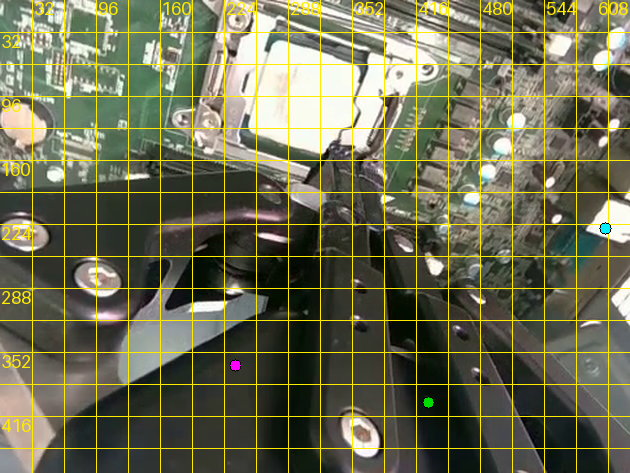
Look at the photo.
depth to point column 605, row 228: 230mm
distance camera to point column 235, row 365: 73mm
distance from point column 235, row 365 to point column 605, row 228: 212mm
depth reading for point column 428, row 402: 84mm
